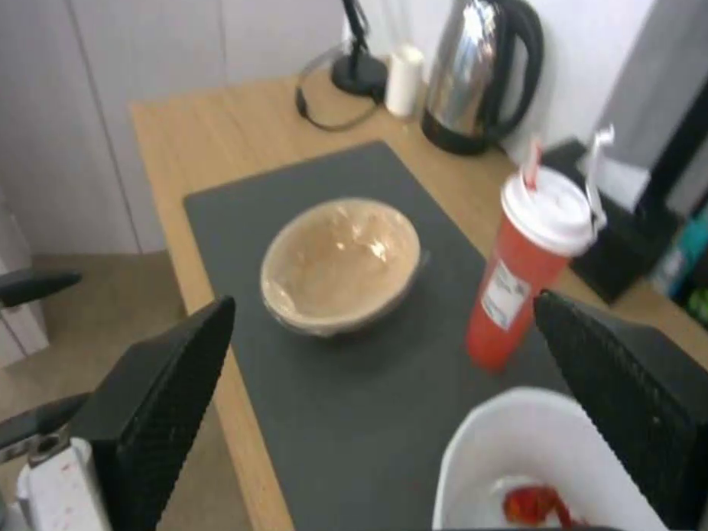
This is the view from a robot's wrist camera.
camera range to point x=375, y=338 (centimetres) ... 48.3
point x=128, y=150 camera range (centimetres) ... 131.8
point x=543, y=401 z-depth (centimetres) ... 35.4
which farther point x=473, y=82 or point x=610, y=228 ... point x=473, y=82
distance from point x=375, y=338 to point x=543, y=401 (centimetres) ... 20.2
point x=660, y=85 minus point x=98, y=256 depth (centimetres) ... -89.9
